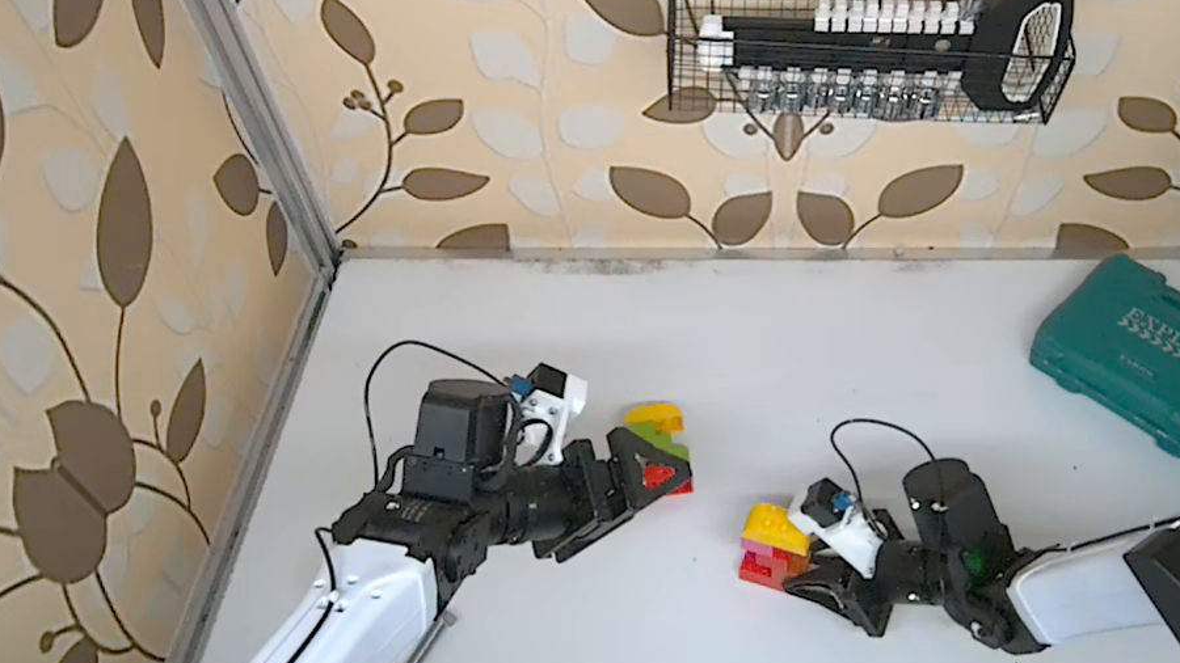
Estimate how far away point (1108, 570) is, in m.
0.613
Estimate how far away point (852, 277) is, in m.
1.229
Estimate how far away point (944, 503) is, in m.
0.776
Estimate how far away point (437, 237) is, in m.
1.258
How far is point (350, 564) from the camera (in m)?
0.568
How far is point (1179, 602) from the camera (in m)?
0.526
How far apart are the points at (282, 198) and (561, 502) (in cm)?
67.6
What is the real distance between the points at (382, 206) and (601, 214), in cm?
27.5
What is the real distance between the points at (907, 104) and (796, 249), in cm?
37.9
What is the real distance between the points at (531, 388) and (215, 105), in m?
0.566
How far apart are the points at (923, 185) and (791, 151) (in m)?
0.172
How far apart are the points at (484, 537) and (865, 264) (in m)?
0.714
